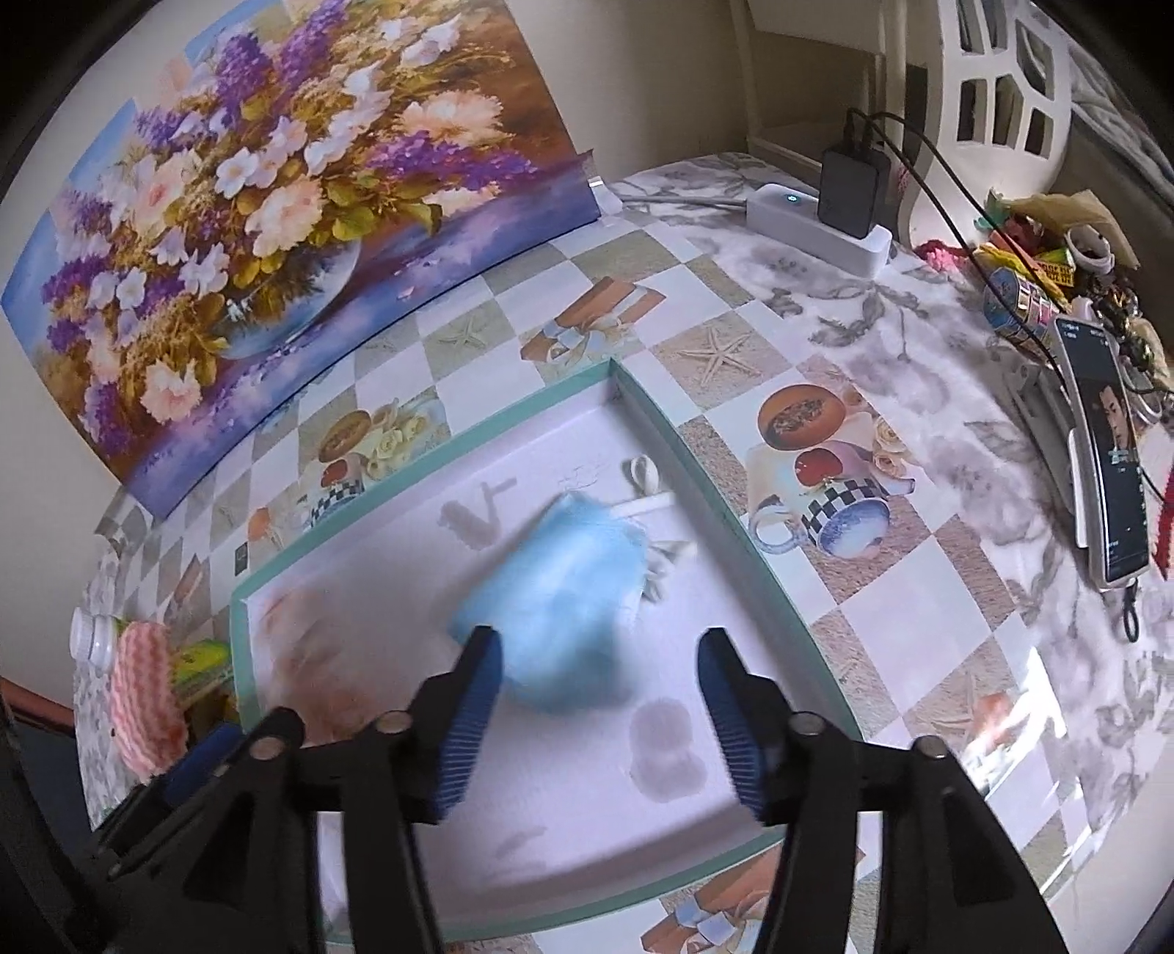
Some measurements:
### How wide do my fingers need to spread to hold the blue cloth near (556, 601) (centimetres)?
7

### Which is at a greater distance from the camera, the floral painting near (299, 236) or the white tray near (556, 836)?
floral painting

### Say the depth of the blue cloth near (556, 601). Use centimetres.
19

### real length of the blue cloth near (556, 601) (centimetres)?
9

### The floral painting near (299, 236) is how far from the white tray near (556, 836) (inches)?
17

